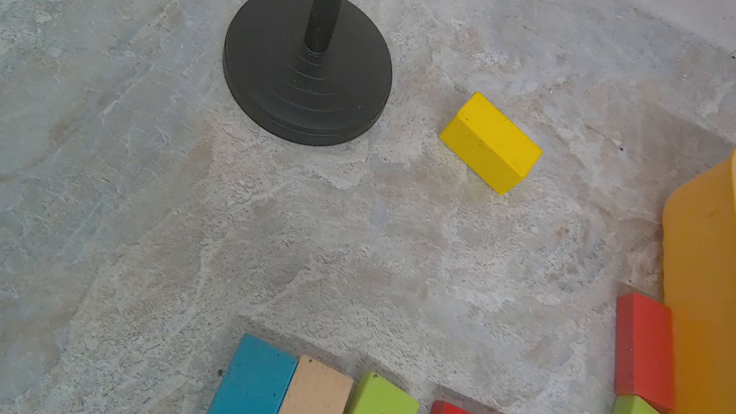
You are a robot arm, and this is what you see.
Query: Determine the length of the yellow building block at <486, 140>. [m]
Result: approx. 0.056 m
